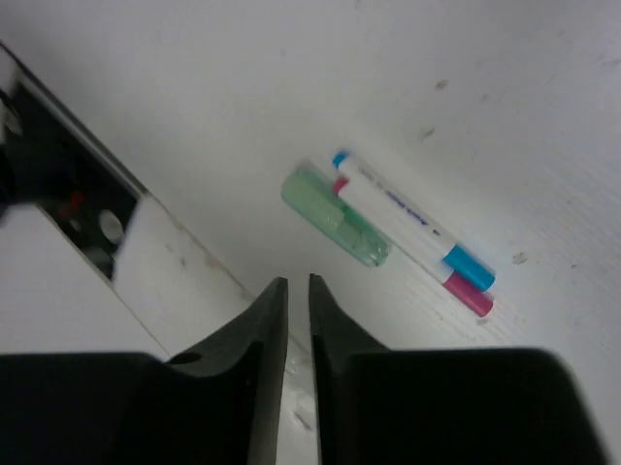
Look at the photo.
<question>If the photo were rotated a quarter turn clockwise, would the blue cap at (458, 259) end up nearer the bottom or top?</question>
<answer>Bottom.</answer>
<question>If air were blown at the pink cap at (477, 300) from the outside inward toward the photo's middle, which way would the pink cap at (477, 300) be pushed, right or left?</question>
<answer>Left.</answer>
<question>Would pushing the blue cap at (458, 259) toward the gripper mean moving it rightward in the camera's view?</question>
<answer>No.</answer>
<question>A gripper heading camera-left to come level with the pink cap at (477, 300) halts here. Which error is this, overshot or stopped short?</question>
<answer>Overshot.</answer>
